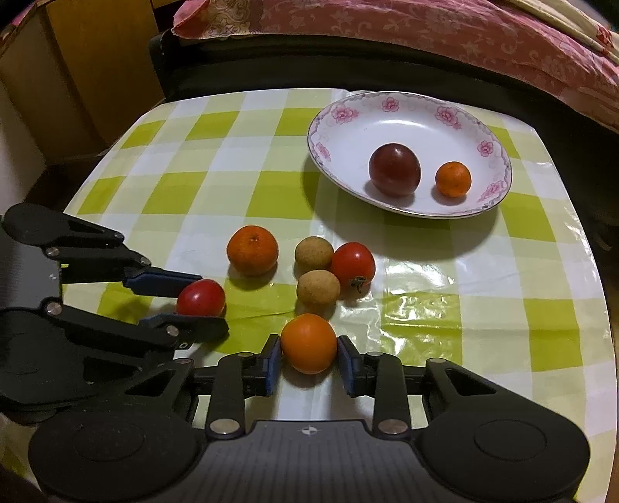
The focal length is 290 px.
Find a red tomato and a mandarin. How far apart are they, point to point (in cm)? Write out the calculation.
Red tomato: pixel (203, 297), depth ≈ 16.7 cm
Mandarin: pixel (252, 248), depth ≈ 18.3 cm
Gap across the image ≈ 4.2 cm
Depth gap = 18.3 − 16.7 = 1.6 cm
Straight-line distance = √(gap across the image² + depth gap²) = √(4.2² + 1.6²) = 4.5 cm
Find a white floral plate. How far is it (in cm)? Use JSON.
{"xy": [441, 133], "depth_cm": 25.2}
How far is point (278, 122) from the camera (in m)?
0.290
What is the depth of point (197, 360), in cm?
17.4
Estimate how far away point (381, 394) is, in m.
0.073
